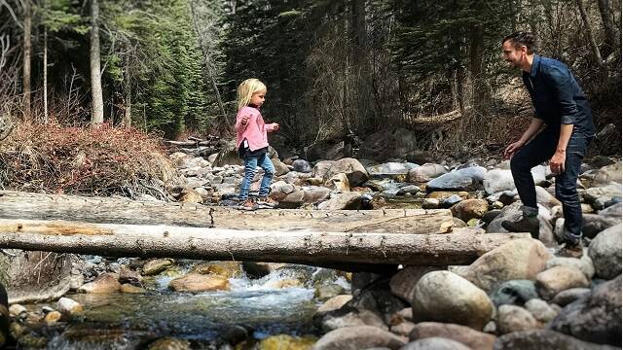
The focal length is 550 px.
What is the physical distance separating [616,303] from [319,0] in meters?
16.7

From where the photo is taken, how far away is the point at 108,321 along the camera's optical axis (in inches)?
188

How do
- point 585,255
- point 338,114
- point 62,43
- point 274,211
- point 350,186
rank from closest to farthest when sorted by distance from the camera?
point 62,43 → point 585,255 → point 274,211 → point 350,186 → point 338,114

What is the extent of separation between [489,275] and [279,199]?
19.8 ft

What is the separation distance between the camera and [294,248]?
4266 millimetres

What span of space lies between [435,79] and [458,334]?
1363 centimetres

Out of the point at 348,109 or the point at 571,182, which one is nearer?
the point at 571,182

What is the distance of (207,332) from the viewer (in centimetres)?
445

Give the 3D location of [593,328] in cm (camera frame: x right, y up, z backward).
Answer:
(148, -80, -291)

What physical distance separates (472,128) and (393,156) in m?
2.45

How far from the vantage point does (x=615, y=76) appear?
9773 mm

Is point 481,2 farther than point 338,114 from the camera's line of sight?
No

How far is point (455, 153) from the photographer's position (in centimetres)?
1356

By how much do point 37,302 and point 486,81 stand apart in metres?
11.6

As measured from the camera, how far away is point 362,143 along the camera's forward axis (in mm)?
16844

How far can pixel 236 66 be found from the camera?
20.8 metres

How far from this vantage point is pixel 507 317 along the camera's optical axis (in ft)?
10.8

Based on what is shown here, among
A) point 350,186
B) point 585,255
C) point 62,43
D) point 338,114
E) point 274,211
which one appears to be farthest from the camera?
point 338,114

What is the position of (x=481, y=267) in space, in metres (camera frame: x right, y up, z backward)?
(1.15, -0.63, -3.76)

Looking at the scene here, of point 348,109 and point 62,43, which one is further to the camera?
point 348,109

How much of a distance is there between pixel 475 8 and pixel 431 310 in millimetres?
11386

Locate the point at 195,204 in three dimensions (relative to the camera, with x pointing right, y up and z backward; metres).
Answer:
(-1.16, -0.30, -5.55)

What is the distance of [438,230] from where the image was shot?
467cm
